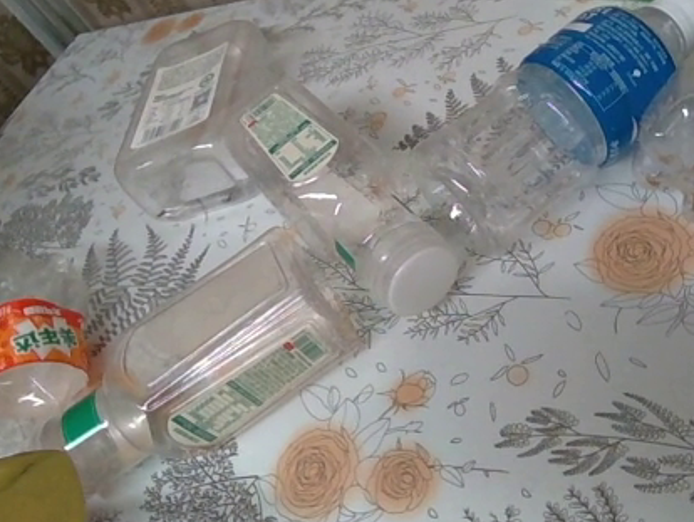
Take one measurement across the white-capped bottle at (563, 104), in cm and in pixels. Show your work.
Actual span ≈ 6.1 cm
Opposite edges: (526, 58), (609, 161)
Span in the image = sqrt((609 - 526)^2 + (161 - 58)^2) = 132 px
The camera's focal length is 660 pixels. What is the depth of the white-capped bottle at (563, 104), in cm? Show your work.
Depth = focal length * actual span / span in the image = 660 * 6.1 / 132 = 30.5 cm
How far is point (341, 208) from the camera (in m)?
0.31
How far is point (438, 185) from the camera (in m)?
0.29
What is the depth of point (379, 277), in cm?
28.7
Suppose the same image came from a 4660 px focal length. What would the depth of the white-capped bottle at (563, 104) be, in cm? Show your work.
Depth = focal length * actual span / span in the image = 4660 * 6.1 / 132 = 215.3 cm
